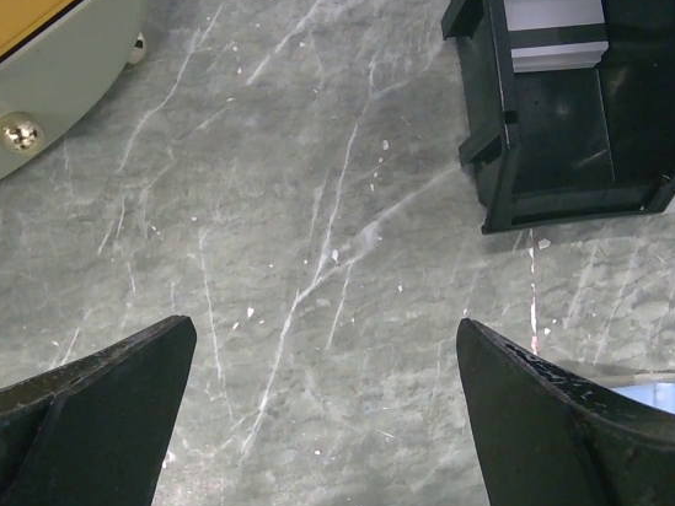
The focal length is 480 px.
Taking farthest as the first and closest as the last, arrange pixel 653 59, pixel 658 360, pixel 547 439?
pixel 658 360
pixel 653 59
pixel 547 439

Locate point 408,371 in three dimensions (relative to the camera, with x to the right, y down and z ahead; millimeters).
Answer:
(48, 79, 318)

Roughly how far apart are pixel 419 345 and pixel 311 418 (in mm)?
86

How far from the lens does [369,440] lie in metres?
0.313

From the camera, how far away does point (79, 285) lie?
0.312 metres

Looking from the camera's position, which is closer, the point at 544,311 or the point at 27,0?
the point at 27,0

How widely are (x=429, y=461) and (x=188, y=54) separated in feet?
1.042

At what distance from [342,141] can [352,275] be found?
91mm

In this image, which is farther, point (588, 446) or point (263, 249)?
point (263, 249)

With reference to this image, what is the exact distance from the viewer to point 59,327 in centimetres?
30.9

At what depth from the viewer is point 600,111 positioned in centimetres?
34.0

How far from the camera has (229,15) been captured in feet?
1.094

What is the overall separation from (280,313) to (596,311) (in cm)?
21.7

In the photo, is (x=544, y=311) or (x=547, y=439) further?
(x=544, y=311)

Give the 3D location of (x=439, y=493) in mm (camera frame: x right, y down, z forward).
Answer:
(68, 160, 312)

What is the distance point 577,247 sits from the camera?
13.07 inches

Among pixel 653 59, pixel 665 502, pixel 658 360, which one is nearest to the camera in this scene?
pixel 665 502

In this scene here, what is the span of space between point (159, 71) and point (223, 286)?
151mm

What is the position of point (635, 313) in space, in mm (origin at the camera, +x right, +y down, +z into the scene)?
(208, 43, 330)

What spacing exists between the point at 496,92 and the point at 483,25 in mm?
41

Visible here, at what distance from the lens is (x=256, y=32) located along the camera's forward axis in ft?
1.094

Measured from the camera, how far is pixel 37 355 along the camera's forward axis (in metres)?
0.307

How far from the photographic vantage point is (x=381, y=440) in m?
0.313
